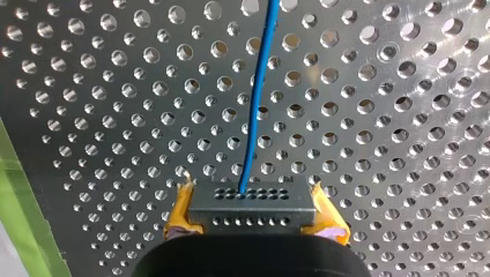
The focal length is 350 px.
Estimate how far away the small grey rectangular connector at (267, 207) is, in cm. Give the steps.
Real span ≈ 4.1 cm
Edge pixels: (188, 209), (313, 206)
Apparent span = sqrt((313 - 188)^2 + (209 - 206)^2) = 125 px
Depth = focal length * real span / apparent span = 350 * 4.1 / 125 = 11.5 cm
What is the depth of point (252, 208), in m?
0.114
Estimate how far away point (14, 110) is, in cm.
23.2
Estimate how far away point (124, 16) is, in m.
0.193
